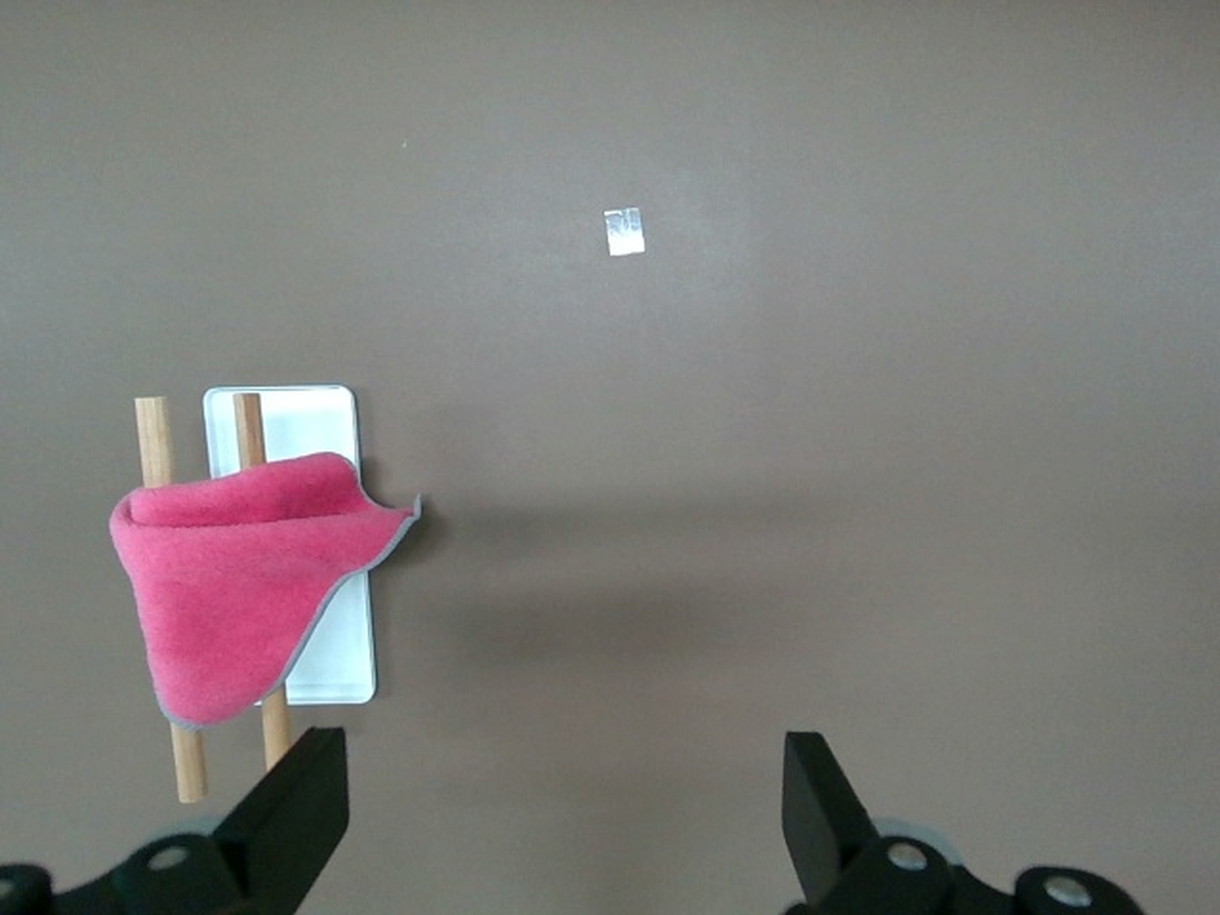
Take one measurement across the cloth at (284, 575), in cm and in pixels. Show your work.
True span ≈ 14.1 cm
Edges: (140, 617), (397, 544)
Span in pixels = √((397 − 140)² + (617 − 544)²) = 267 px
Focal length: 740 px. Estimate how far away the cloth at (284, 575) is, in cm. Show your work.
Distance = focal length × true span / span in pixels = 740 × 14.1 / 267 = 39.1 cm
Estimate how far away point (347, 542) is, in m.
0.440
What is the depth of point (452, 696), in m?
0.562
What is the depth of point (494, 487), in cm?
53.9
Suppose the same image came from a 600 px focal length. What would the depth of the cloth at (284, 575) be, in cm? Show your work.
Distance = focal length × true span / span in pixels = 600 × 14.1 / 267 = 31.7 cm
